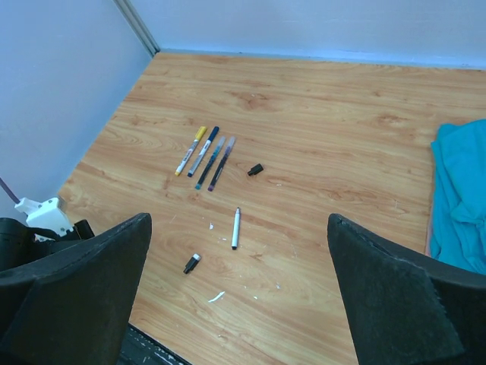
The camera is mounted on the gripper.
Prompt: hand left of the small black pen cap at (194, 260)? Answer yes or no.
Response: No.

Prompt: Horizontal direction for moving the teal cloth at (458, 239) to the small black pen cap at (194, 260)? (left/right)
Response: Left.

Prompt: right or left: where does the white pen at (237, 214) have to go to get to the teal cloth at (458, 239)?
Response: Right.

